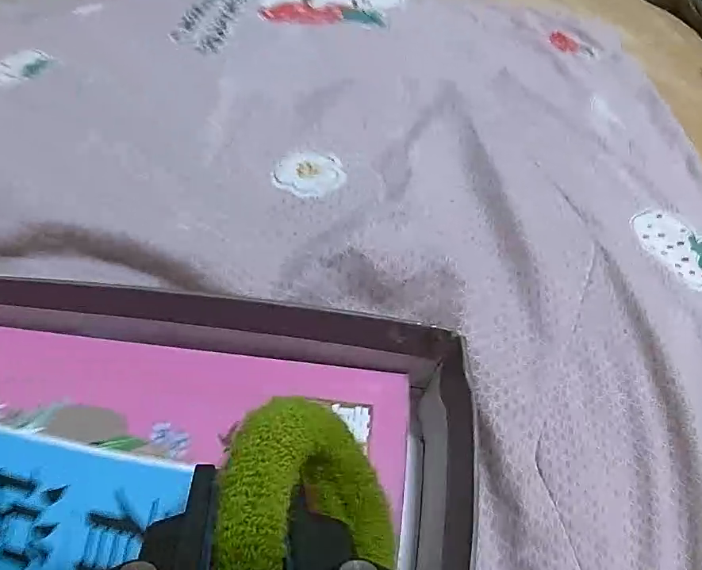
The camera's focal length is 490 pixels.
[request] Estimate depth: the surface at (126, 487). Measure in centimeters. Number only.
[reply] 14.9
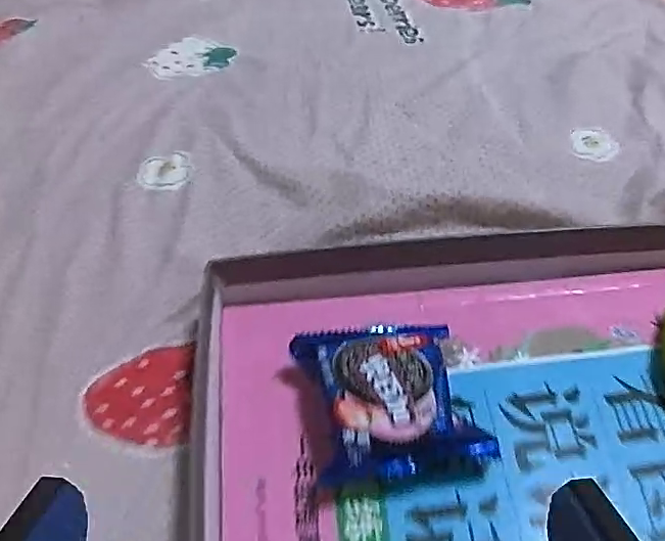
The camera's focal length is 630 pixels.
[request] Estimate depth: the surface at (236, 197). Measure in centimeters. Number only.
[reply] 35.7
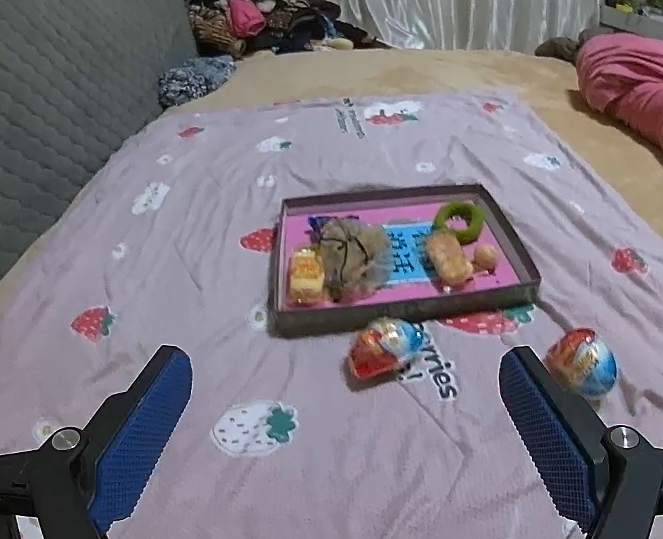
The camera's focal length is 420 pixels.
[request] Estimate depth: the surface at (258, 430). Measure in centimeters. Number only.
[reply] 35.2
